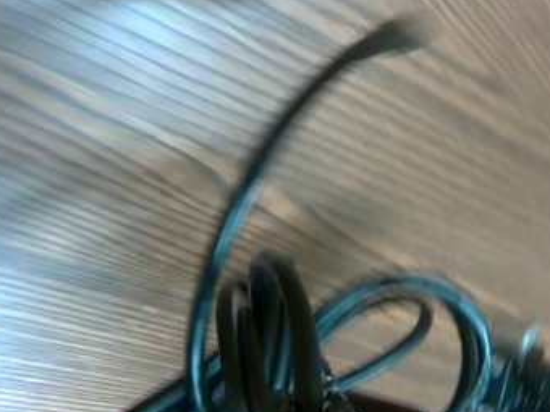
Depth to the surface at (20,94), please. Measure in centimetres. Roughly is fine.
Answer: 20 centimetres.
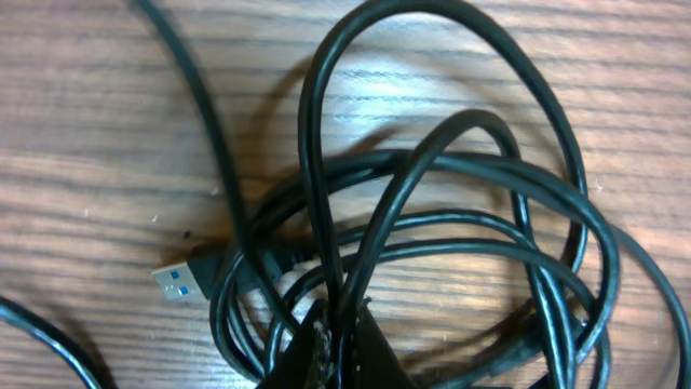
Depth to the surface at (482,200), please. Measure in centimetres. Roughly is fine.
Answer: 12 centimetres.
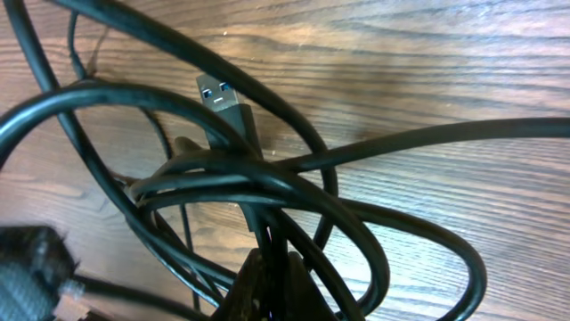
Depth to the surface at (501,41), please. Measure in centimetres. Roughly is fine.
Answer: 14 centimetres.
